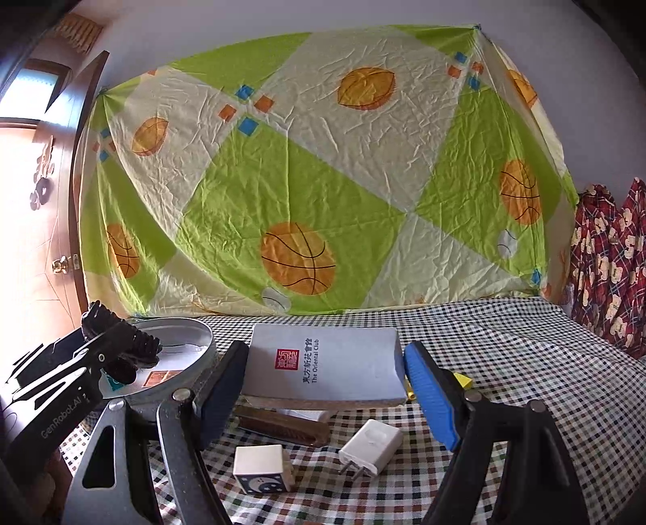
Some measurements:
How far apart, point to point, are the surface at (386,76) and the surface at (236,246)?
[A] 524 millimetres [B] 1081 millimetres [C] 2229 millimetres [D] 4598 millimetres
A
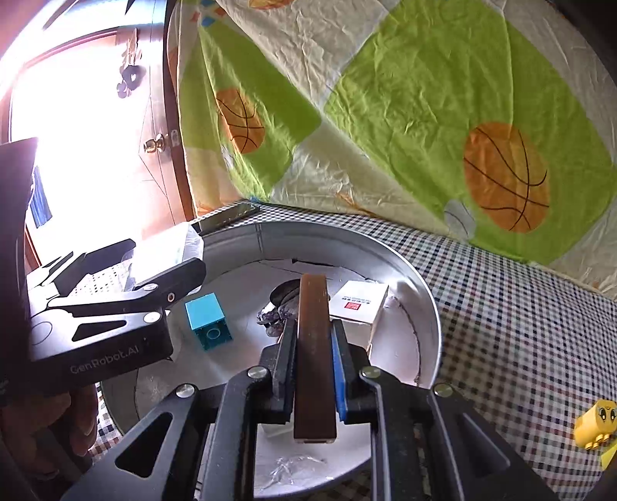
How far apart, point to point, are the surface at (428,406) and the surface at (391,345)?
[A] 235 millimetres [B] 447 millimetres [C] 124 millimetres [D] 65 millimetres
C
